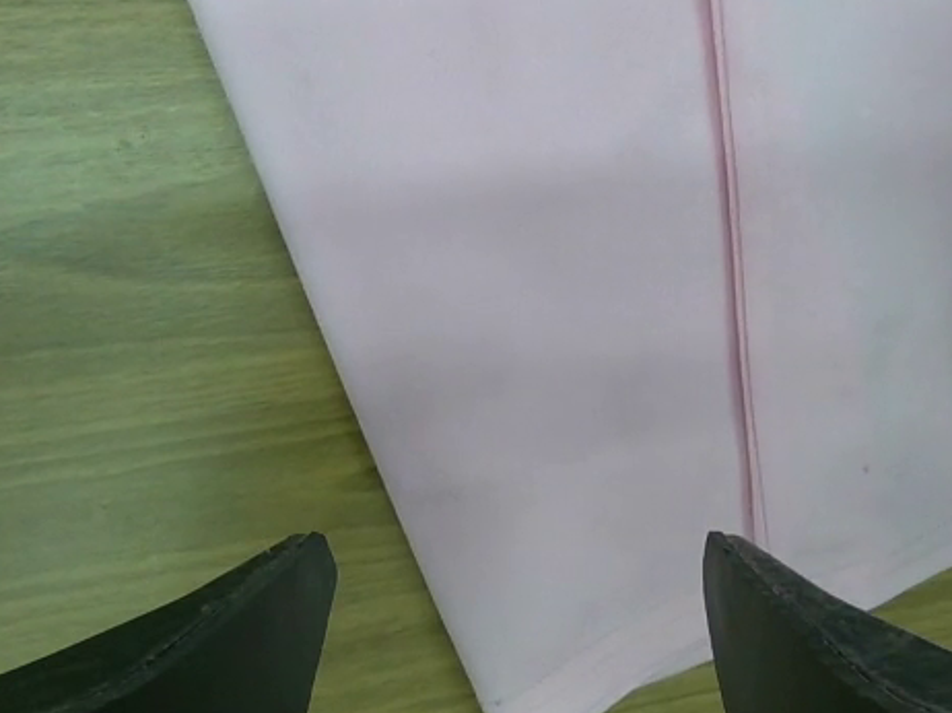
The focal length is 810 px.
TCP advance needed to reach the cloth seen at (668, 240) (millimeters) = 101
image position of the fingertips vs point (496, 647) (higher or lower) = higher
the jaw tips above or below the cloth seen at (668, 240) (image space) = below
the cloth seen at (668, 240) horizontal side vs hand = right
